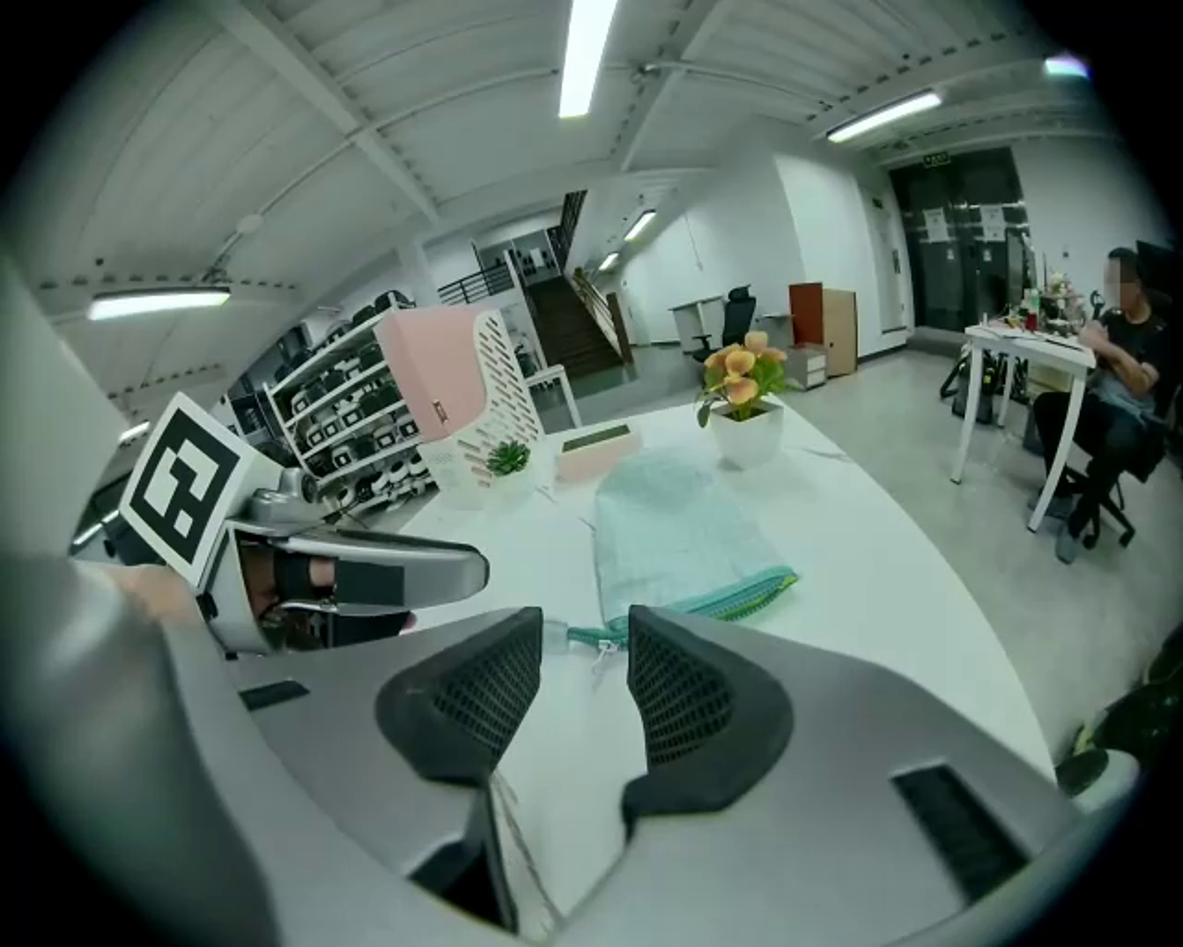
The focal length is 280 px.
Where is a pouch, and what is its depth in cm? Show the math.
Pixel: (675, 528)
Opposite edges: (596, 548), (758, 527)
Size in the image = sqrt((758 - 596)^2 + (548 - 527)^2) = 163 px
Real size ≈ 14.0 cm
Distance from the camera = focal length * real size / size in the image = 280 * 14.0 / 163 = 24.0 cm
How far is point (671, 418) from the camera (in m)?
0.524
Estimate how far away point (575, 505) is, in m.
0.362
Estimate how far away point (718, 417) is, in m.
0.296
